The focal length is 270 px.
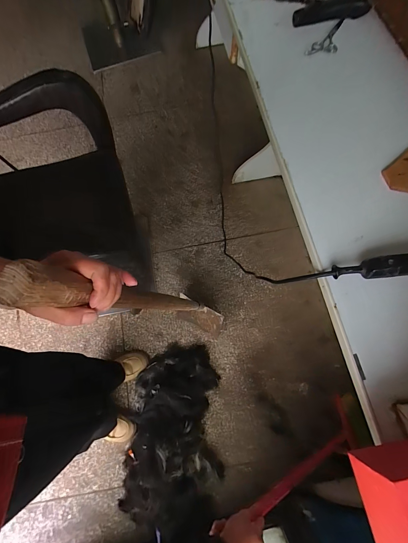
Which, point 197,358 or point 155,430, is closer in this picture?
point 155,430

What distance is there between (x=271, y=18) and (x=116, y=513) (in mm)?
1579

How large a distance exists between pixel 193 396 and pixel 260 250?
2.276 ft

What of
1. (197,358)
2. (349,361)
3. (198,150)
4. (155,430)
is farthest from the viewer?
(198,150)

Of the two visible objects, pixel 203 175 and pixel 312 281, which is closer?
pixel 312 281

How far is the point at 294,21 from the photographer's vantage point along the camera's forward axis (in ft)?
2.048

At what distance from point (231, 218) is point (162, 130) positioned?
0.674 metres

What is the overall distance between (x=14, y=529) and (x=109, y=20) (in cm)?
248.5

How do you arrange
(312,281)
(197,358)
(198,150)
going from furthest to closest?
1. (198,150)
2. (312,281)
3. (197,358)

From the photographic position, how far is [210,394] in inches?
41.83

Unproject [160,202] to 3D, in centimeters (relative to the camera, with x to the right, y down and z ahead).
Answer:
(-22.0, -34.9, 133.5)

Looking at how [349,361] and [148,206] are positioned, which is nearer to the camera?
[349,361]

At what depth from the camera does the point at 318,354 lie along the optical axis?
110.3cm

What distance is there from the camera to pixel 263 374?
1.087 metres

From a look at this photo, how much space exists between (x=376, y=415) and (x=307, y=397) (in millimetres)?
749

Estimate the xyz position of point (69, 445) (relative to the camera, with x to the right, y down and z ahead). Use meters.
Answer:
(-0.287, 0.370, 0.568)

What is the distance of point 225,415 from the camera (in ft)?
3.399

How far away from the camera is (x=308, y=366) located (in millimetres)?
1092

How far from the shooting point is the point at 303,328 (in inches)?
44.67

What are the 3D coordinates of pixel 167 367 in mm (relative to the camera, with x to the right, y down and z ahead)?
(-143, 376, 1053)

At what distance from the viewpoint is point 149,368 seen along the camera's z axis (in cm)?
105.1

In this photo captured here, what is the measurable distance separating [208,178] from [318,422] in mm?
1180

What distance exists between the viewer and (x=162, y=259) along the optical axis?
1251 mm
